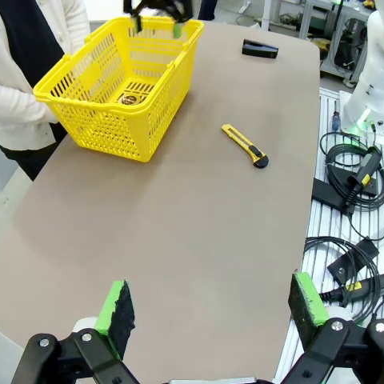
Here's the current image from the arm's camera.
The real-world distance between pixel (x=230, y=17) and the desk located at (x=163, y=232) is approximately 3197 mm.
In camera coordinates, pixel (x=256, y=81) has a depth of 774 mm.
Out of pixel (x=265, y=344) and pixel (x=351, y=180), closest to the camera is pixel (x=265, y=344).
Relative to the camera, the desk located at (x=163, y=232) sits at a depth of 534 mm.
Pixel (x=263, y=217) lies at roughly 544 mm from the camera.
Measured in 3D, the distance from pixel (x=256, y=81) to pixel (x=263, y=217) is 437 mm.
